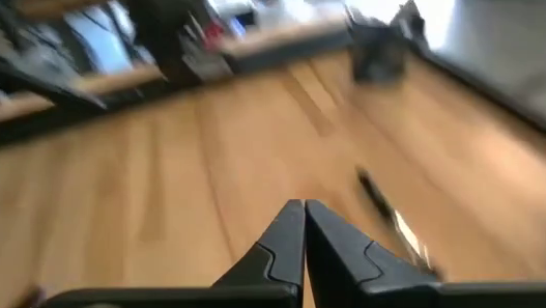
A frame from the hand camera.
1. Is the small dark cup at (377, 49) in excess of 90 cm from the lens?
Nope.
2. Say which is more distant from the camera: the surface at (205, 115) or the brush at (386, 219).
surface at (205, 115)
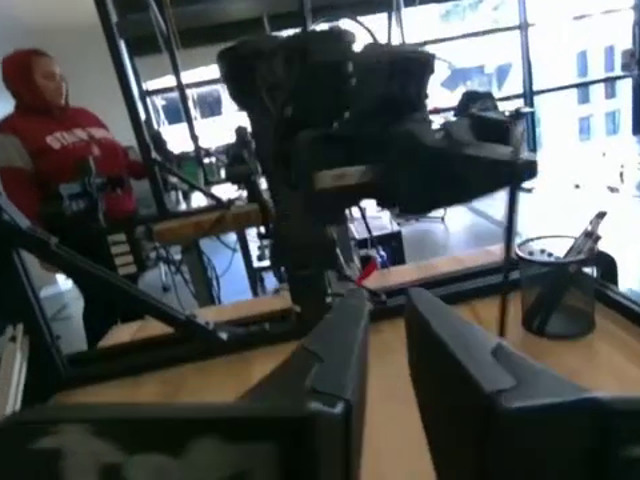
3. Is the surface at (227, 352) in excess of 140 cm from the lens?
Nope.
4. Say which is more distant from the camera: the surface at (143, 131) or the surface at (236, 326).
surface at (143, 131)
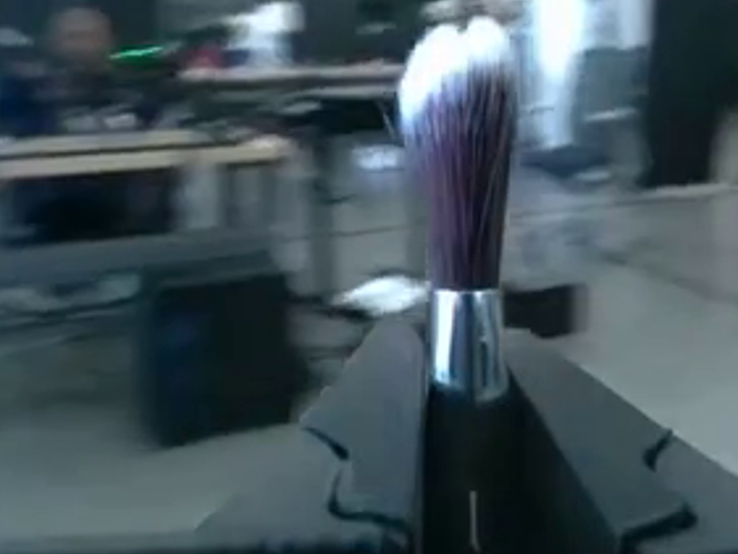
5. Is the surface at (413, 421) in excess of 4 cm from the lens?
Yep.
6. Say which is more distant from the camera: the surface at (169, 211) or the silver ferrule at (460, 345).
surface at (169, 211)
